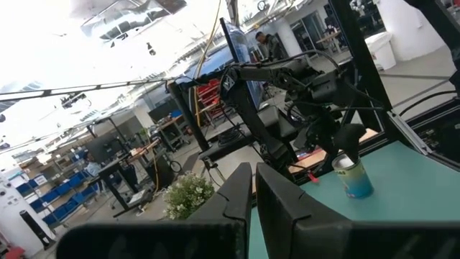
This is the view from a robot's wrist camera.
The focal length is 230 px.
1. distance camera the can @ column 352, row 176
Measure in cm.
Maybe 56.5 cm.
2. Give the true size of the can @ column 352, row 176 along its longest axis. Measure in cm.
11.5 cm or so.
